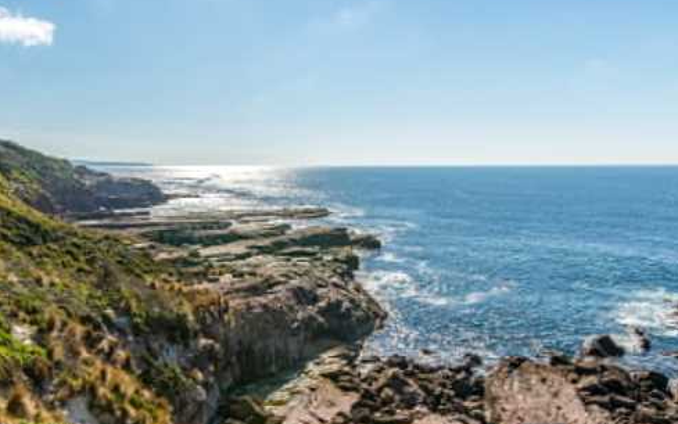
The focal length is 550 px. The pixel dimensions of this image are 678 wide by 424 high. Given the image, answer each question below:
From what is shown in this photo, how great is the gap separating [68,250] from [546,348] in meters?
30.2

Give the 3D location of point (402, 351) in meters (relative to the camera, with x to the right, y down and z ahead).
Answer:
(4.02, 9.30, 37.00)

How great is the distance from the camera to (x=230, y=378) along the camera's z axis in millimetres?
27593

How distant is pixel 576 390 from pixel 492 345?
8.41 m

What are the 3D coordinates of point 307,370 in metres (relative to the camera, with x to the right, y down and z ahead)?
(-1.98, 9.36, 31.94)

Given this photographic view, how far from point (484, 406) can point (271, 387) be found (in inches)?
429

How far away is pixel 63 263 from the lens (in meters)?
23.4

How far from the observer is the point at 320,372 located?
31.5 m

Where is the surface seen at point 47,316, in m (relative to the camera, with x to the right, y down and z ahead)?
(-9.11, 3.28, 16.06)

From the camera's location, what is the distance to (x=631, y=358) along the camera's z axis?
3652 centimetres

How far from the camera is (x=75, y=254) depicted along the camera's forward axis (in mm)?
25429

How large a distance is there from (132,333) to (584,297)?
4192 cm

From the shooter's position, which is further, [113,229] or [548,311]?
[113,229]

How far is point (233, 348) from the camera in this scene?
93.6 feet

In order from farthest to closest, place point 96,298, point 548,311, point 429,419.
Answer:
point 548,311
point 429,419
point 96,298

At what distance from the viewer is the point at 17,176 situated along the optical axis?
215 ft

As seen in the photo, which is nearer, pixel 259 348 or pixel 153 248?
pixel 259 348

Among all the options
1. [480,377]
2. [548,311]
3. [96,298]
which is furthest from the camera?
[548,311]

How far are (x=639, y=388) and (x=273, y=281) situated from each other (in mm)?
22980

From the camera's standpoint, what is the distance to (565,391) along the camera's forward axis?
29.3 meters

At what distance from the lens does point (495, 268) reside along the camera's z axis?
62.0 m

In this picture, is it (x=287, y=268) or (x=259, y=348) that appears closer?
(x=259, y=348)

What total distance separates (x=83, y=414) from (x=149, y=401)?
3117 mm
